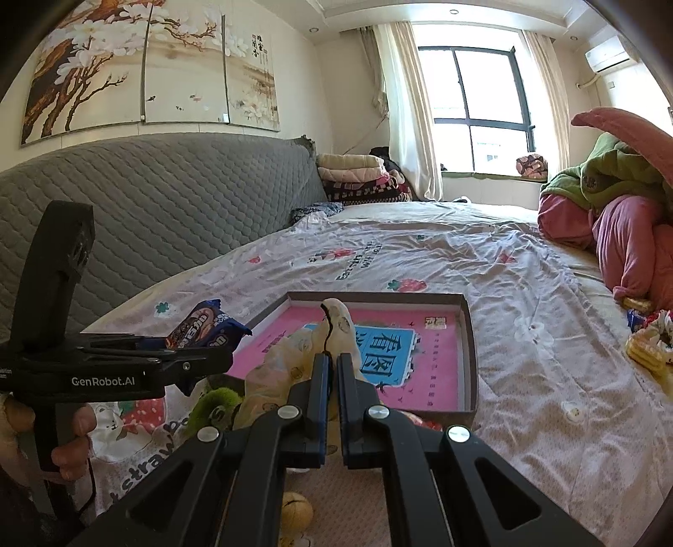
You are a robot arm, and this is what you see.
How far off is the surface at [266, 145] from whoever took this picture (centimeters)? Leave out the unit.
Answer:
129.6
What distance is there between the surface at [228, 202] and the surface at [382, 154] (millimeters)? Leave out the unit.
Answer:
2019
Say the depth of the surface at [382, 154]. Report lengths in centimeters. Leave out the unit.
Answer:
242.2
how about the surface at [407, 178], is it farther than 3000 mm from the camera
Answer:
no
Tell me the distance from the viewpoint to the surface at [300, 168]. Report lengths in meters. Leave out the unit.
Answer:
1.585
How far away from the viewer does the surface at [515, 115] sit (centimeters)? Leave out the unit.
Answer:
212.2
